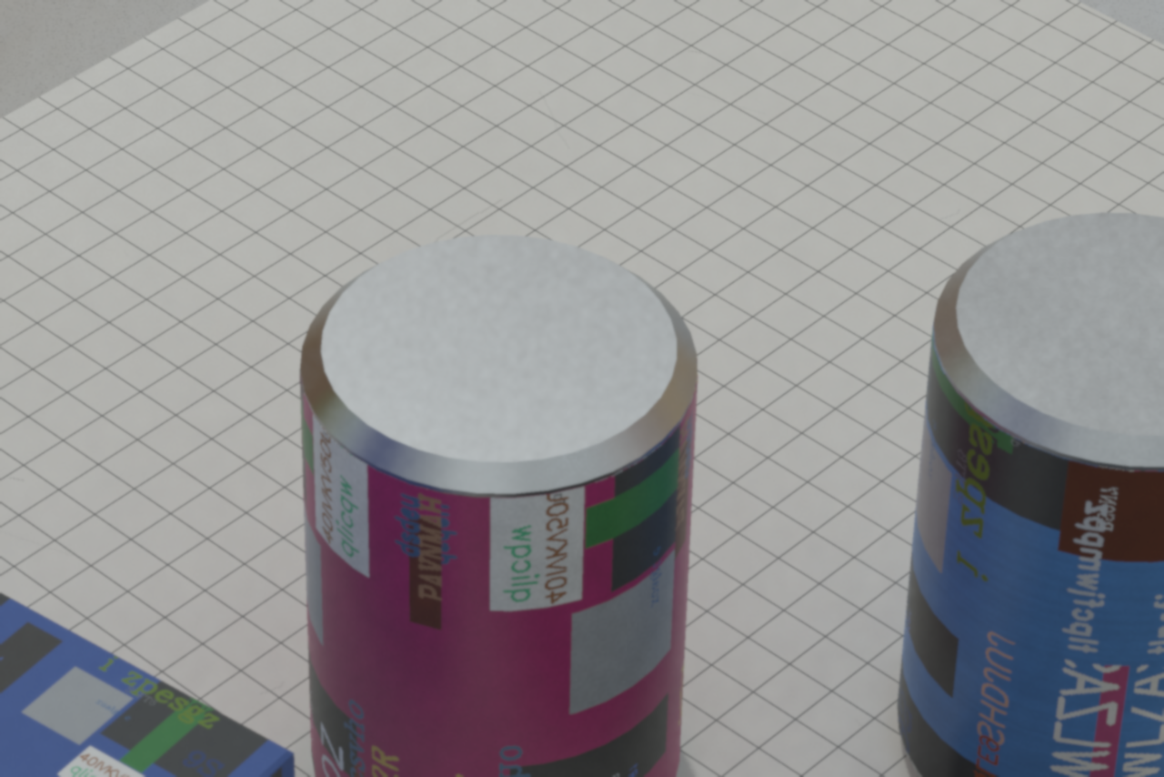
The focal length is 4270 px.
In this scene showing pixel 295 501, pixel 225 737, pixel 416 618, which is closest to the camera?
pixel 225 737

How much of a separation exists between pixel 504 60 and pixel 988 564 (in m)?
0.284

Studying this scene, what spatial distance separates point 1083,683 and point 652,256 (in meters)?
0.213

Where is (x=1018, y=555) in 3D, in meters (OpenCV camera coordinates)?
(0.081, 0.031, 0.798)

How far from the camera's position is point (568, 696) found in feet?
2.635

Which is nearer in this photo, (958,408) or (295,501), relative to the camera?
(958,408)

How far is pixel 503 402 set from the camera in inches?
30.70

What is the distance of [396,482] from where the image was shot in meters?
0.771

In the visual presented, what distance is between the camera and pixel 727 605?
2.954 ft

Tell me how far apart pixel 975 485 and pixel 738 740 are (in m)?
0.099

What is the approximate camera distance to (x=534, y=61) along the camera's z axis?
1048 mm

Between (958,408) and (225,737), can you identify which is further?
(958,408)

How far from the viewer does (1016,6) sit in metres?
1.069

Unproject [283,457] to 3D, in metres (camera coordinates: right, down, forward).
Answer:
(-0.065, 0.015, 0.934)

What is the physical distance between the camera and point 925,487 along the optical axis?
82.1cm

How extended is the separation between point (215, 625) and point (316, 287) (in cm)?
11.4

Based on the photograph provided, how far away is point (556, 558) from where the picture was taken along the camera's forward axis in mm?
779

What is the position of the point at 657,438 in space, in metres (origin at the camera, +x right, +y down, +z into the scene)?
(0.014, 0.009, 0.778)

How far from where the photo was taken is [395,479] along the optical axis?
30.35 inches

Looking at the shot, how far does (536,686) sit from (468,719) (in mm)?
15

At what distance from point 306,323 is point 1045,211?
177 mm

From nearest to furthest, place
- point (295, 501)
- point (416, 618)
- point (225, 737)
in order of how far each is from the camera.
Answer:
point (225, 737) < point (416, 618) < point (295, 501)
